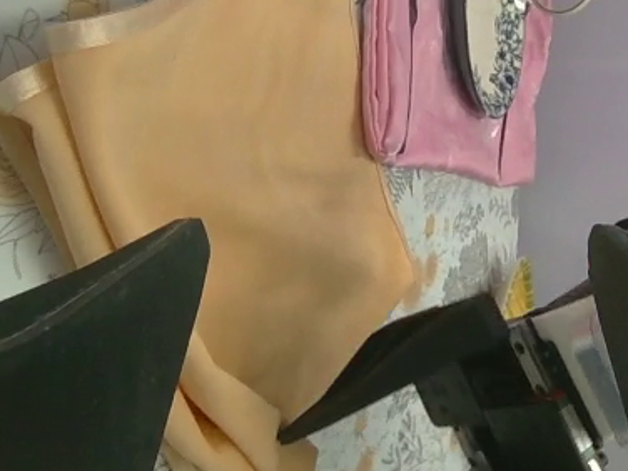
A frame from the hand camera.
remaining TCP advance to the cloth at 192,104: 4.5 in
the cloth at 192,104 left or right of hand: left
